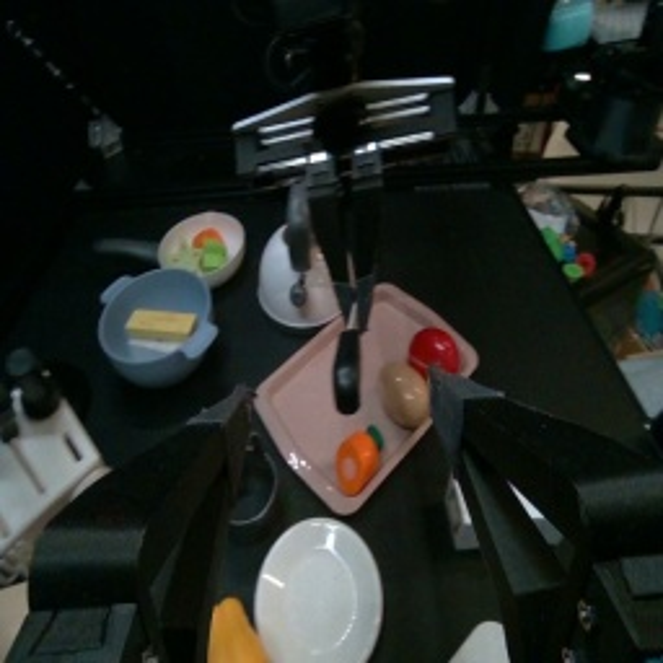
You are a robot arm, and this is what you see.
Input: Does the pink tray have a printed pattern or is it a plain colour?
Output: Plain colour
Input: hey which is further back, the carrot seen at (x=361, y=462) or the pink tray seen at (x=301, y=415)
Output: The pink tray
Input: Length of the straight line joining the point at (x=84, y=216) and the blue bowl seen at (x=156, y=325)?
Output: 30.1 cm
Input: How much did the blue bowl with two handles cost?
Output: Can't tell from the photo
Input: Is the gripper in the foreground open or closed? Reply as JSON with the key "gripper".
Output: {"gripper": "open"}
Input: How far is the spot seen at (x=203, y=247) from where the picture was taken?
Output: 52.1 cm
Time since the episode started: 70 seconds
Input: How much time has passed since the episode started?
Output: 70 seconds
